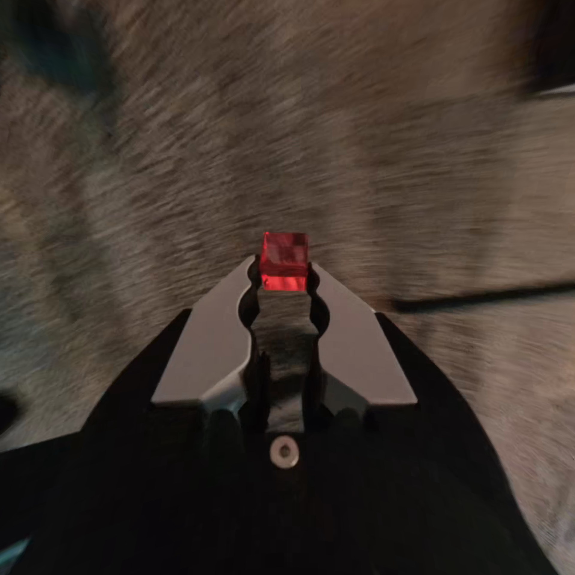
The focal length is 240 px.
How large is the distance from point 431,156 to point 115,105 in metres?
0.34

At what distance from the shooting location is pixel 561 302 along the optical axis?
39.7 centimetres

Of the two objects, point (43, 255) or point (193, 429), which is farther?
point (43, 255)

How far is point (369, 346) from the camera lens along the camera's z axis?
8.0 cm

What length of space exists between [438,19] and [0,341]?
0.59 metres

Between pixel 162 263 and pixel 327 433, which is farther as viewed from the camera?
pixel 162 263

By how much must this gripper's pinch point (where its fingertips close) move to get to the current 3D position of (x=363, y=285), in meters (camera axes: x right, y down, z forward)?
(0.103, 0.013, 0.176)

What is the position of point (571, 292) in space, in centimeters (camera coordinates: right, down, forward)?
(46.3, 0.8, 39.3)

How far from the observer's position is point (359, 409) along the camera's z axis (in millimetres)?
64

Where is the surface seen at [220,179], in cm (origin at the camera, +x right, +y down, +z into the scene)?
(-7.2, -11.7, 26.1)

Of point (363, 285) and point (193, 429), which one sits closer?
point (193, 429)

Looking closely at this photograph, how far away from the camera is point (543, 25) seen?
26.1 cm

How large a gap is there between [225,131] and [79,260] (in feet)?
0.68

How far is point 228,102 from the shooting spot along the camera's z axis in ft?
0.79

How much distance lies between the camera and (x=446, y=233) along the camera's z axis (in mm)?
325

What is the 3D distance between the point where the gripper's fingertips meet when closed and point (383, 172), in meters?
0.21

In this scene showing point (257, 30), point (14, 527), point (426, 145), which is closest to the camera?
point (14, 527)

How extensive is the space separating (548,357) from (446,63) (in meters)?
0.50

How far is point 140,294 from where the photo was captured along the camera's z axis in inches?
11.11

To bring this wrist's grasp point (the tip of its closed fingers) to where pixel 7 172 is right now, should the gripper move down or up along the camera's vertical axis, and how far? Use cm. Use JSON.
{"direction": "up", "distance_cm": 9.5}

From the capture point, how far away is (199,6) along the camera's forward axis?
0.714 feet

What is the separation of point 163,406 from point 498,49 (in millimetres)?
447

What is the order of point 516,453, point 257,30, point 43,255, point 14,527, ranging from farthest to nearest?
point 516,453 → point 43,255 → point 257,30 → point 14,527

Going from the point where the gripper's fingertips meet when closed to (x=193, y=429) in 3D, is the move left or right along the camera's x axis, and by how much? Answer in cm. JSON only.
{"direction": "left", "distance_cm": 2.3}

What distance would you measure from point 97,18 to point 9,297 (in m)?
0.28

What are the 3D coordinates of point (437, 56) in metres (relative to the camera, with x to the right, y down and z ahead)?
(0.161, -0.249, 0.260)

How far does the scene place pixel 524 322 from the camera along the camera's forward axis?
0.40m
